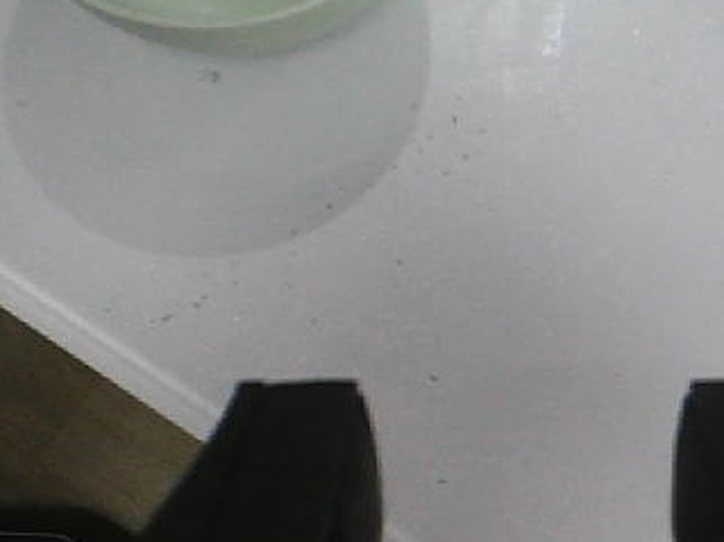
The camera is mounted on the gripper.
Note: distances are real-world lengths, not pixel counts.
The distance separating pixel <357, 341> and pixel <80, 295> is roughly 8.4 centimeters.
Between pixel <491, 19> and pixel <445, 82>, the distance is 2.8 centimeters.
The depth of pixel <357, 341> is 33.8 centimeters.
